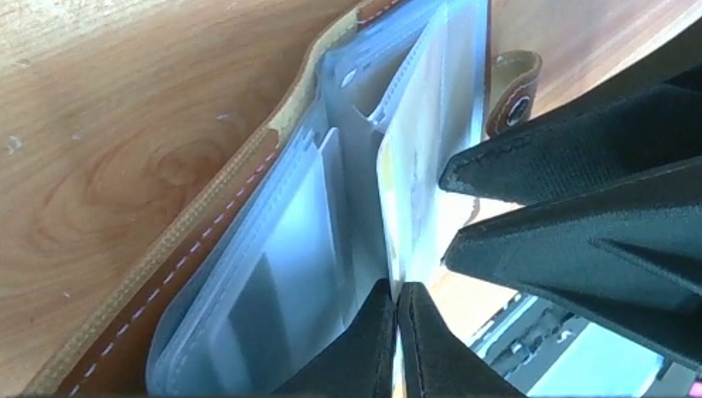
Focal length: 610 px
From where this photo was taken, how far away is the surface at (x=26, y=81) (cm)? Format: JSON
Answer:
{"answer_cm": 10.5}
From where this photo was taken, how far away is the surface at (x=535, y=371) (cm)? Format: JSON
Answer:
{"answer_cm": 37.3}
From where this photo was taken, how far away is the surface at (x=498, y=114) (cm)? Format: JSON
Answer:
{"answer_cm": 18.3}
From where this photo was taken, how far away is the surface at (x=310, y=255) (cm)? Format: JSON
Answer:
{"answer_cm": 13.0}
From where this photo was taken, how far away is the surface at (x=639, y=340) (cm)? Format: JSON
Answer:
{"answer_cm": 15.7}
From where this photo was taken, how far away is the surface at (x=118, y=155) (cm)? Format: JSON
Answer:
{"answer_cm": 12.2}
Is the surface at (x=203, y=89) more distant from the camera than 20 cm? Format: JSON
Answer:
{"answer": false}
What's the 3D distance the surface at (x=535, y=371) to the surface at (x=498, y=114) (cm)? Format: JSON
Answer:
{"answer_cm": 24.4}
